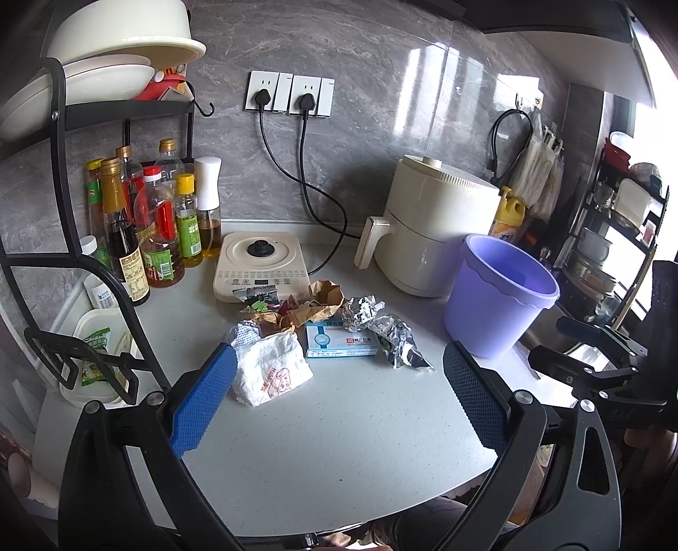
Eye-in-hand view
[INFO] camera-nearest of the cream induction cooker located at (x=259, y=263) and the foil ball located at (x=360, y=312): The foil ball.
[INFO] closer one (the silver foil wrapper located at (x=398, y=346), the air fryer located at (x=437, y=233)): The silver foil wrapper.
[INFO] Distance (the crumpled white paper bag located at (x=271, y=373), the silver foil wrapper located at (x=398, y=346)): 17.4 centimeters.
[INFO] depth at the crumpled white paper bag located at (x=271, y=373): 29.5 centimeters.
[INFO] sensor-to-blue-and-white box located at (x=341, y=346) distance: 36.0 centimeters.
[INFO] estimated depth of the empty purple bucket located at (x=500, y=305): 32.7 centimeters.
